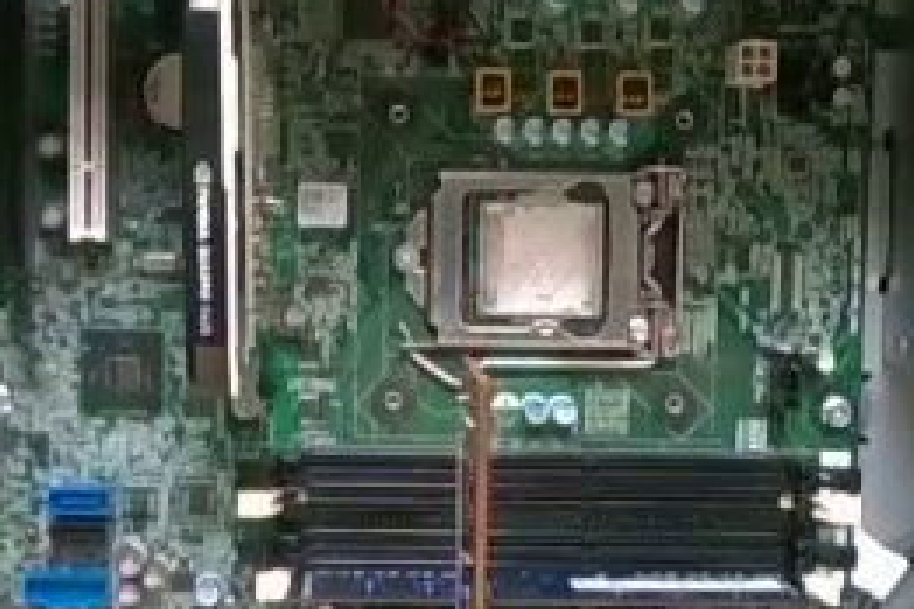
Q: Could you tell me how long the CPU socket located at [555, 267] is in the real world? Reply in plain English.
A: Approximately 7 cm.
Q: Compute the depth of the motherboard in camera coordinates. Reply in plain English.
A: Somewhere near 37 cm.
Q: 8 cm of clearance, enough for the CPU socket located at [555, 267]?
A: yes
